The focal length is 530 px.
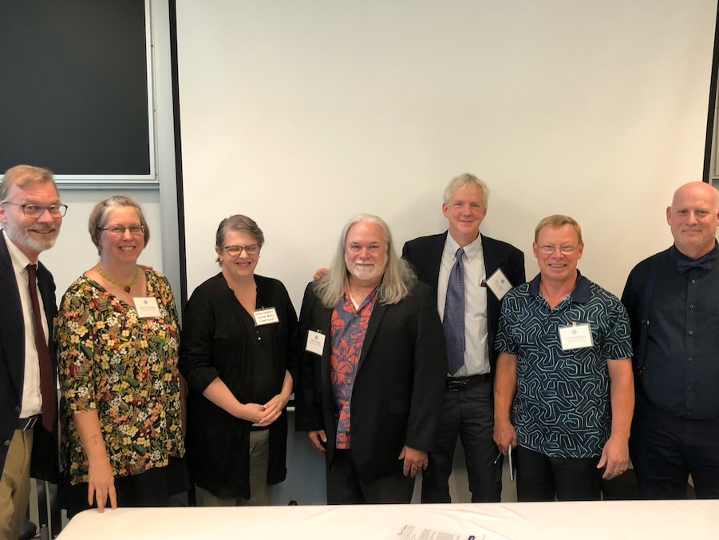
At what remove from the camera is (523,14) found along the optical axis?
8.52 feet

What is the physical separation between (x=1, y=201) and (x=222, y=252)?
2.42 feet

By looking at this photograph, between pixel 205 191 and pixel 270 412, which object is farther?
pixel 205 191

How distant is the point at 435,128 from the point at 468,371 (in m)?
1.20

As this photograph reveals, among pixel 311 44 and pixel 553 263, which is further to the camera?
pixel 311 44

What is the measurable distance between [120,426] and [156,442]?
15 cm

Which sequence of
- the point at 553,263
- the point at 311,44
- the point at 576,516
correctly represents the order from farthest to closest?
the point at 311,44 → the point at 553,263 → the point at 576,516

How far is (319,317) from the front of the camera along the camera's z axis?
7.09 feet

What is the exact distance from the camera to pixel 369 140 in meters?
2.66

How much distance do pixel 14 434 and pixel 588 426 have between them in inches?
81.1

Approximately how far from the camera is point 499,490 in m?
2.39

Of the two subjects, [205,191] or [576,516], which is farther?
[205,191]

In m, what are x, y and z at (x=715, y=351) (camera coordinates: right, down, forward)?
(1.43, 0.33, 2.11)

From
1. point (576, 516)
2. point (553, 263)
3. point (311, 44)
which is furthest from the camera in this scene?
point (311, 44)

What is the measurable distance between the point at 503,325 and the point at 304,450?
51.1 inches

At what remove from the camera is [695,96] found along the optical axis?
2.64m

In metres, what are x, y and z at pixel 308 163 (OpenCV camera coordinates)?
(-0.25, -0.53, 2.66)

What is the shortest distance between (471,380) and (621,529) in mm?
891

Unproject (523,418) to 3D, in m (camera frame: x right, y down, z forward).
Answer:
(0.67, 0.61, 2.17)

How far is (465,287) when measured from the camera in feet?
7.87

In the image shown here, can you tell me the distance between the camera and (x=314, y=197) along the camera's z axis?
268 centimetres

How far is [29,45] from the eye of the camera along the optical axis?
8.86 feet

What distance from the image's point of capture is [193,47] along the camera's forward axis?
2.58 m
